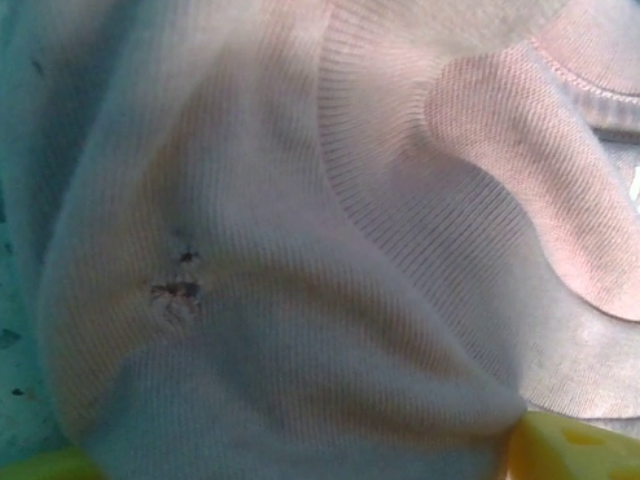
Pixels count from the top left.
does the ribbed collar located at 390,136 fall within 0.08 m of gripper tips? yes
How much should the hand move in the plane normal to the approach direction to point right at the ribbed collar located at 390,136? 0.004 m right, then 0.049 m up
